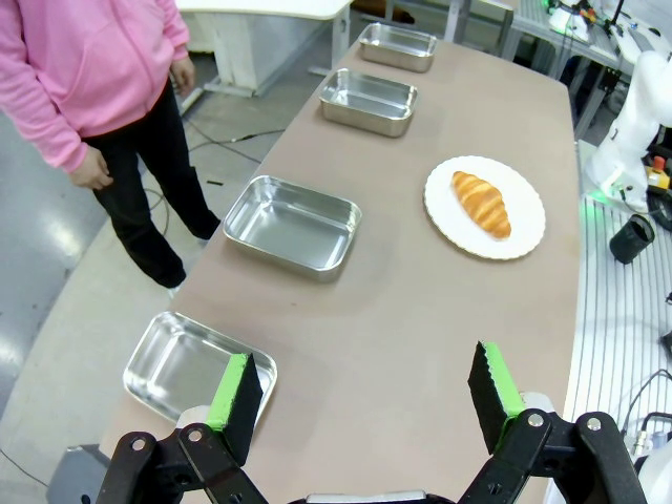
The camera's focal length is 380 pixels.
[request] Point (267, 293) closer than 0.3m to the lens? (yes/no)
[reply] no
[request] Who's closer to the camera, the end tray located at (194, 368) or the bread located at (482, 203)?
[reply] end tray
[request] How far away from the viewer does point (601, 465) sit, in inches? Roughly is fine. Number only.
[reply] 3
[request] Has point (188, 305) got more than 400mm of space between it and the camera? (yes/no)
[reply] yes
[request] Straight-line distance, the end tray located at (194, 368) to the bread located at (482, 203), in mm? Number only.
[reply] 511
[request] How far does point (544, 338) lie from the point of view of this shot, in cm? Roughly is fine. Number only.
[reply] 51
